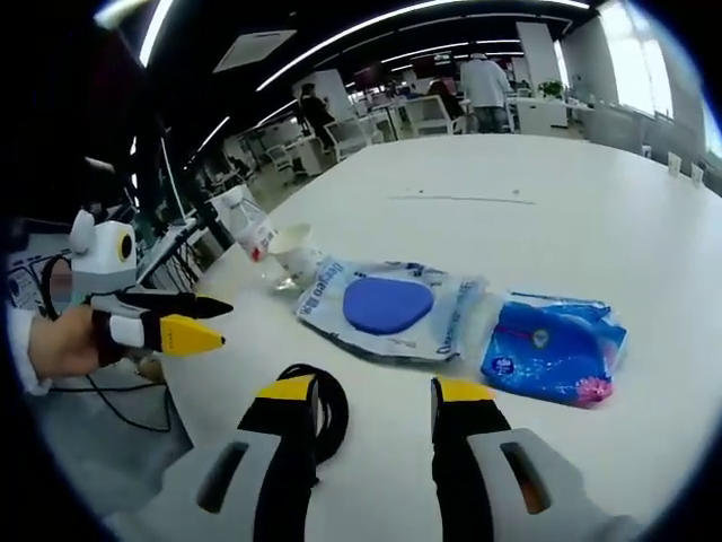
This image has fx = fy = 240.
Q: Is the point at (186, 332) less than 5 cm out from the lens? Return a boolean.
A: False
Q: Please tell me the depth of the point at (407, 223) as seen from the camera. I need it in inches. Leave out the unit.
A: 15.6
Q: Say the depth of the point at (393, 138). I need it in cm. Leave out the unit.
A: 326.4
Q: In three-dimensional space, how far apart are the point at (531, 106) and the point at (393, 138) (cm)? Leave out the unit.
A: 215.7
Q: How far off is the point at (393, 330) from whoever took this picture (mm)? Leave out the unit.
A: 235
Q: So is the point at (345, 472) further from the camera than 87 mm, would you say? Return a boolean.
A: True
